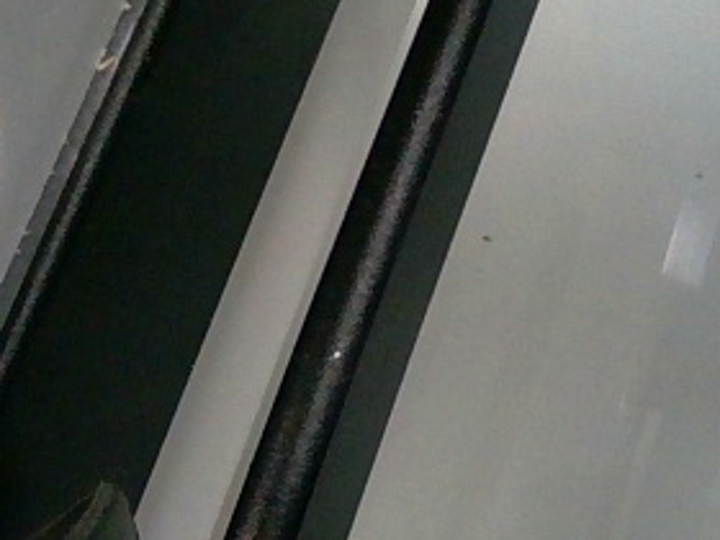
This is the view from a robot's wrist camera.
Point (685,487) farther than point (21,307) by?

about 0.138 metres

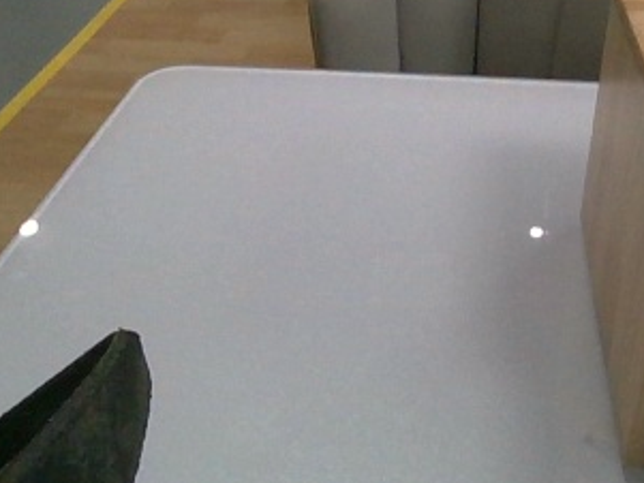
Point (189,221) farther than point (409,454) by?

about 0.217 metres

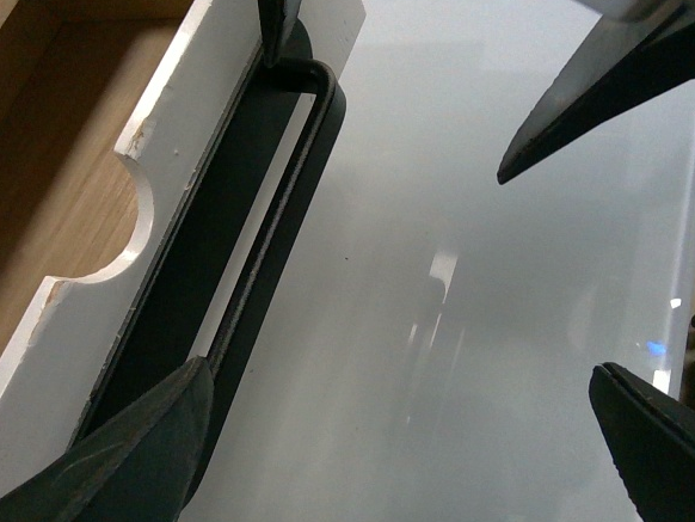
Point (450,22) farther than point (85,38) by?

about 0.085 metres

